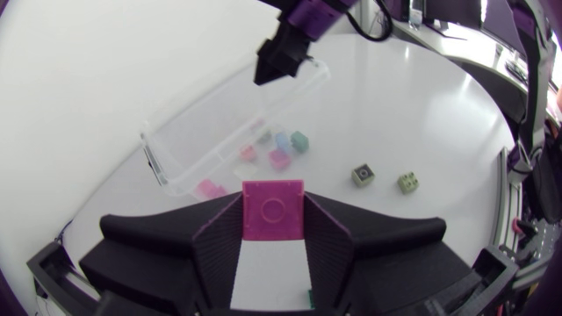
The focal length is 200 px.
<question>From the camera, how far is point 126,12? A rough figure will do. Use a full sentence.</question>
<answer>The camera's distance to point 126,12 comes out to 13 inches.</answer>
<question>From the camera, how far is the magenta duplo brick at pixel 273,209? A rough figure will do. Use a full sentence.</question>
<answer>The camera's distance to the magenta duplo brick at pixel 273,209 comes out to 4 inches.</answer>
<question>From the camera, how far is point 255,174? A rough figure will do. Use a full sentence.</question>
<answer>The camera's distance to point 255,174 comes out to 15 inches.</answer>
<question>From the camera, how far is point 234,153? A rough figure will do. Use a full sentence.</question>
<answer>The camera's distance to point 234,153 comes out to 8 inches.</answer>
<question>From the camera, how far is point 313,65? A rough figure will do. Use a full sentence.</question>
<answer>The camera's distance to point 313,65 comes out to 12 inches.</answer>
